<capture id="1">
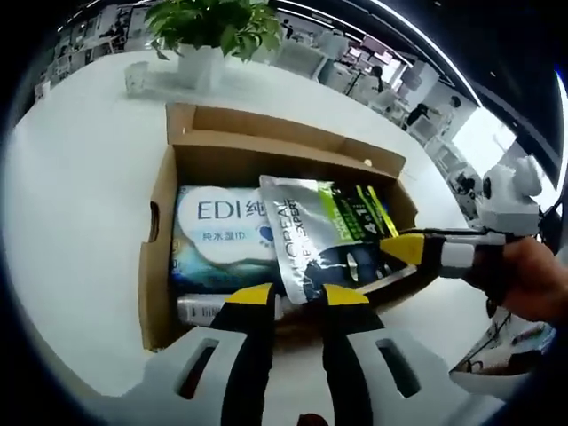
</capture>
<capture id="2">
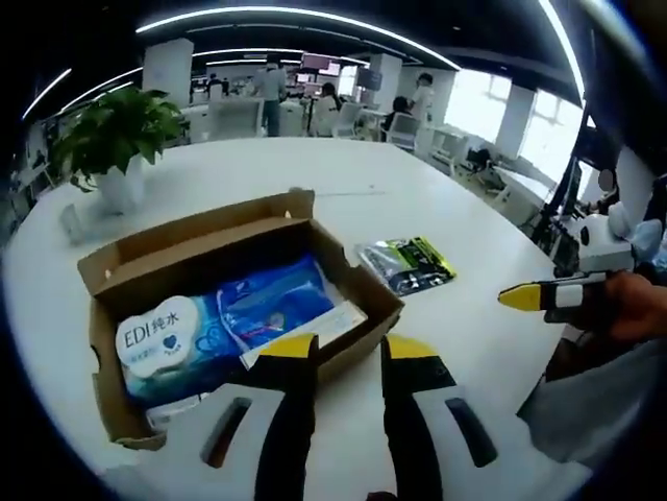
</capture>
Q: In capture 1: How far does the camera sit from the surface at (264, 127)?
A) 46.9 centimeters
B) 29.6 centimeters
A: B)
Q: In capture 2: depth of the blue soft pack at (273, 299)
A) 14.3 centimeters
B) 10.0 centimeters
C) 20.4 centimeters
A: C)
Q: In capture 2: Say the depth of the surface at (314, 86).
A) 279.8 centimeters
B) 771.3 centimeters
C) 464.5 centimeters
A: A)
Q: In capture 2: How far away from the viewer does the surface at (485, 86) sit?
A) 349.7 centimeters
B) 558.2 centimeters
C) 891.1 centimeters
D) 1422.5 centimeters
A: A)
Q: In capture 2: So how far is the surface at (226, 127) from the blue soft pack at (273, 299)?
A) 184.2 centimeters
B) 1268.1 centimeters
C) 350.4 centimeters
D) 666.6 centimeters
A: A)
